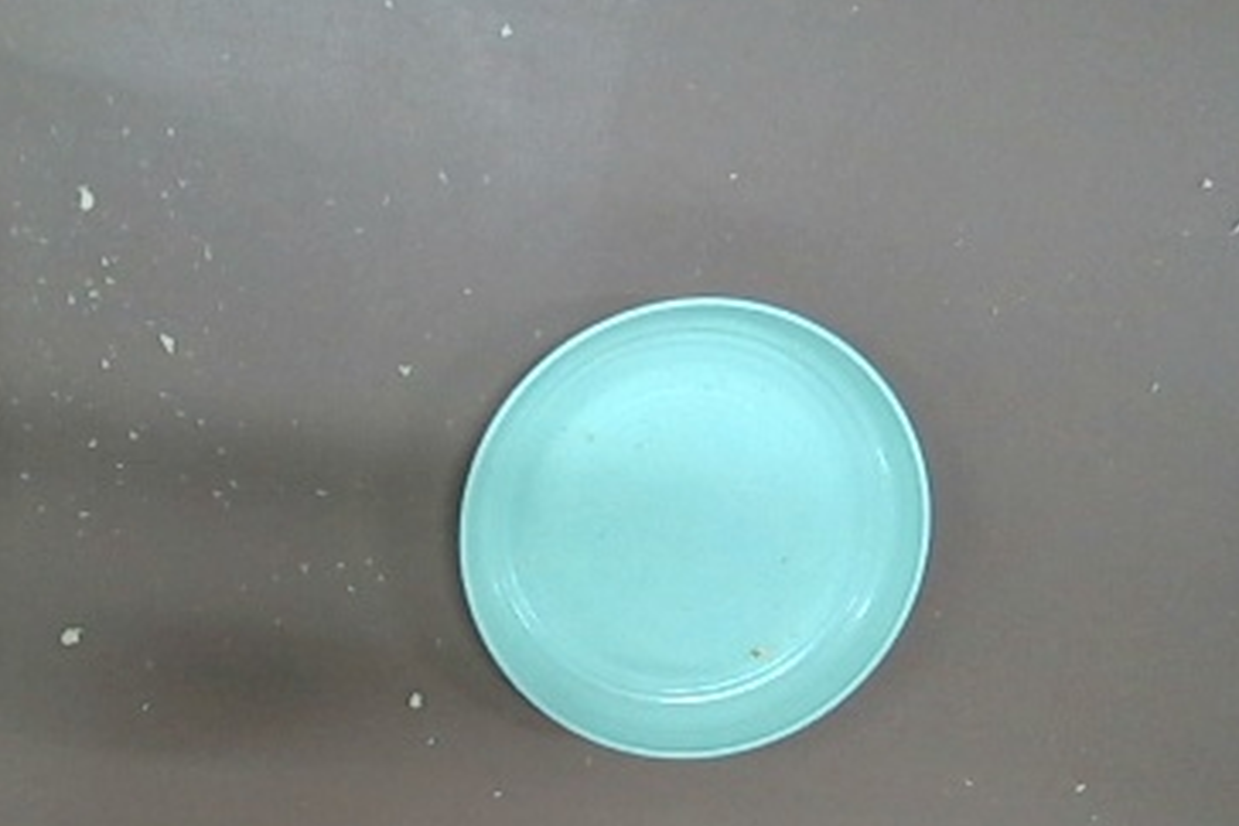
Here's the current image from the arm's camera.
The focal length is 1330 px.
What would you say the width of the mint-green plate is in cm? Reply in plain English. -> I'd say 19.7 centimeters.
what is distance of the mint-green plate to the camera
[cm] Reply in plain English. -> About 56.4 centimeters from the camera.
